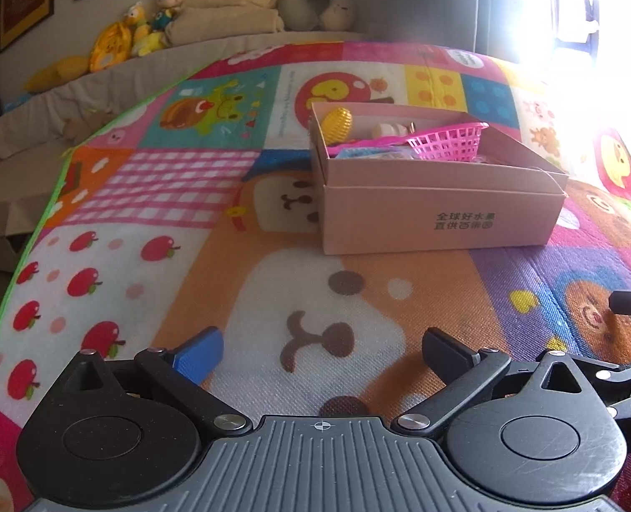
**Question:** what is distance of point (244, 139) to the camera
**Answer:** I'd estimate 403 millimeters.

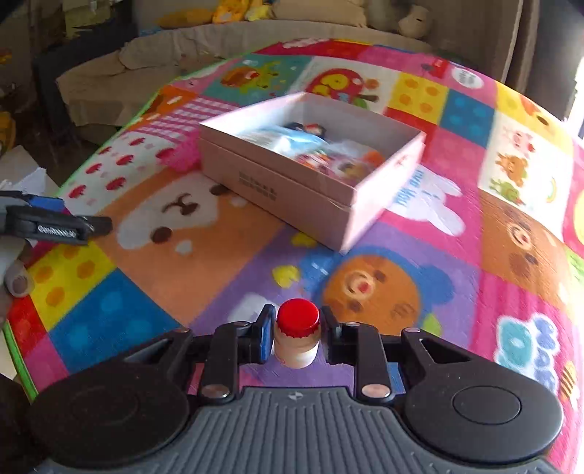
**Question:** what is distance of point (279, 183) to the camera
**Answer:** I'd estimate 238 millimeters.

